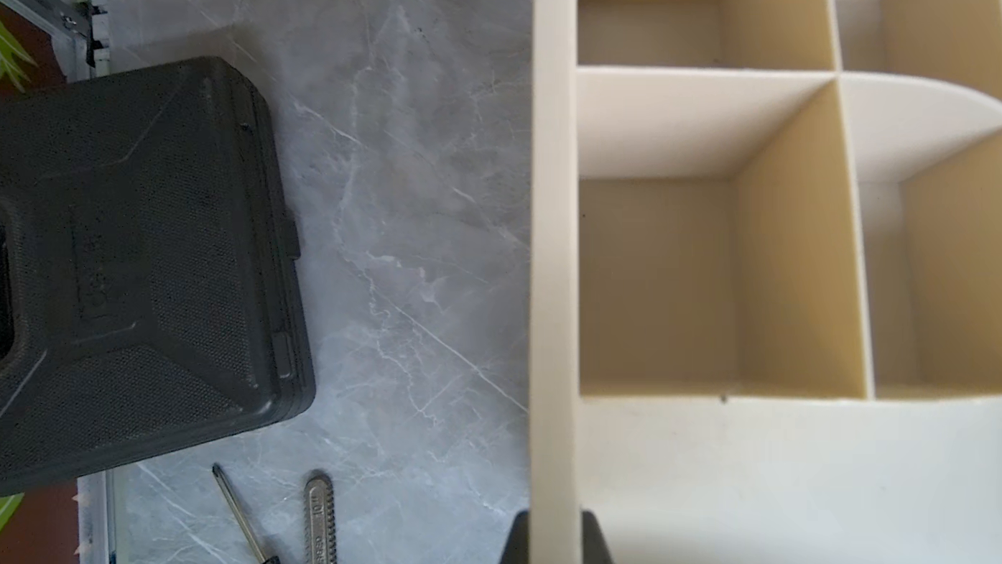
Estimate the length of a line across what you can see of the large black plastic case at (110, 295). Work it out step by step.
Actual span ~ 22.6 cm
Edges: (66, 86), (145, 457)
Apparent span = sqrt((145 - 66)**2 + (457 - 86)**2) = 379 px
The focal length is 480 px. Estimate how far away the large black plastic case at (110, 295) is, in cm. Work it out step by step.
Depth = focal length * actual span / apparent span = 480 * 22.6 / 379 = 28.6 cm
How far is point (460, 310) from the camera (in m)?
0.366
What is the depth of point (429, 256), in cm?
37.1
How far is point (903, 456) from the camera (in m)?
0.151
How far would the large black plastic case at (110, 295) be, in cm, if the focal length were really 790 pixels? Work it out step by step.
Depth = focal length * actual span / apparent span = 790 * 22.6 / 379 = 47.1 cm
